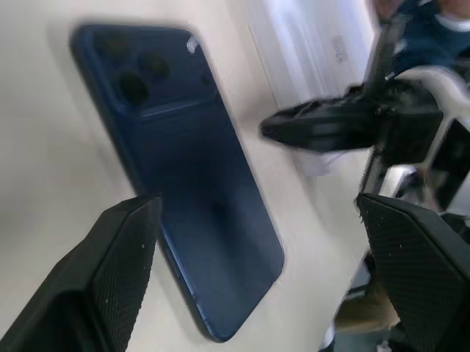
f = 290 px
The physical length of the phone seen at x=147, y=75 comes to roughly 7 in.
